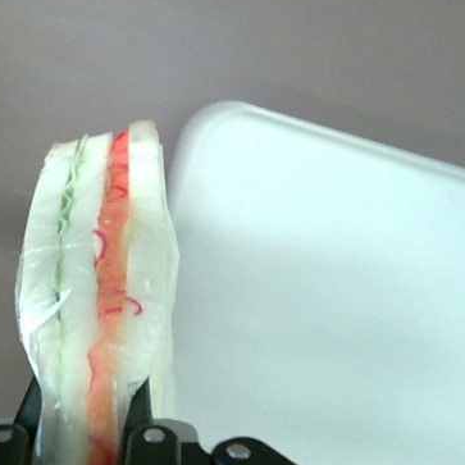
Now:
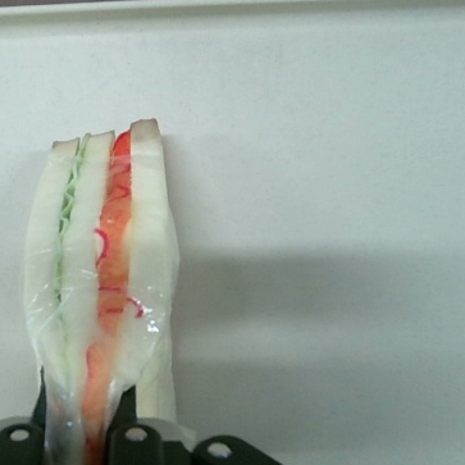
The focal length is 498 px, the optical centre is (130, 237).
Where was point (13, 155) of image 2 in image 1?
[327, 226]
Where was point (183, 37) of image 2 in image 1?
[461, 190]
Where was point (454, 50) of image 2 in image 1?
out of view
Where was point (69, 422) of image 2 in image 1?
moved
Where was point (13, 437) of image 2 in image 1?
on the gripper
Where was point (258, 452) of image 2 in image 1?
on the gripper
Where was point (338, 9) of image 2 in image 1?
out of view
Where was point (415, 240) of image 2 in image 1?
out of view
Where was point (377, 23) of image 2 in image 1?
out of view
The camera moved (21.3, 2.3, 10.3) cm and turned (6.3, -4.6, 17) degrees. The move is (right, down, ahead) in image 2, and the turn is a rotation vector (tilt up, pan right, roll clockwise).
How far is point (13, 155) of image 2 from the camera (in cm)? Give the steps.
In image 1: (327, 226)
Lens distortion: small
Corrected for the turn = (327, 226) rotated by (-6.3, 4.6, -17) degrees = (369, 216)
Parallax in x = 369 - 13 = 356 px
Pixels from centre = 369 - 130 = 239 px
Depth = (focal length · move right - pixels from centre · move ahead) / parallax = (498 · 21.3 - 239 · 10.3) / 356 = (10607.4 - 2461.7) / 356 = 8145.7 / 356 = 22.9 cm
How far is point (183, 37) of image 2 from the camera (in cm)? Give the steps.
In image 1: (461, 190)
Lens distortion: small
Corrected for the turn = (461, 190) rotated by (-6.3, 4.6, -17) degrees = (494, 138)
Parallax in x = 494 - 183 = 311 px
Pixels from centre = 494 - 130 = 364 px
Depth = (focal length · move right - pixels from centre · move ahead) / parallax = (498 · 21.3 - 364 · 10.3) / 311 = (10607.4 - 3749.2) / 311 = 6858.2 / 311 = 22.1 cm
